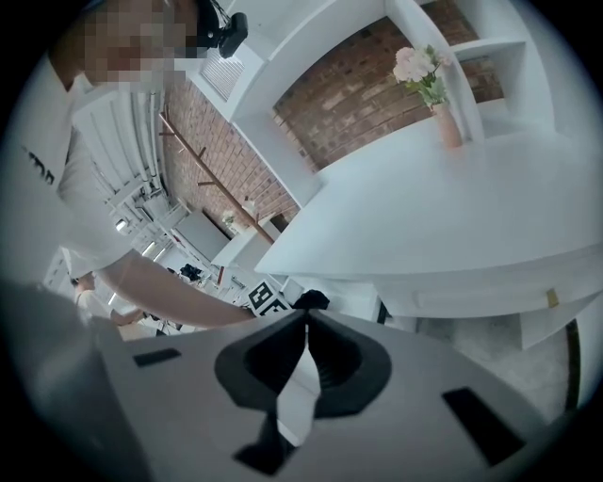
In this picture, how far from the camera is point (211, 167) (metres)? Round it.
1.25 metres from the camera.
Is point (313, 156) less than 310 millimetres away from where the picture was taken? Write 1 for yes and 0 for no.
0
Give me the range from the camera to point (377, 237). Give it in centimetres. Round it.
About 23 centimetres from the camera.
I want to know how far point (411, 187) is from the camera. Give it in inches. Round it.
It's about 10 inches away.
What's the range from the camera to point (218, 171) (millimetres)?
That's 1260 millimetres.
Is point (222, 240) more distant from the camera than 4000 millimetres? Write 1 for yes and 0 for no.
0
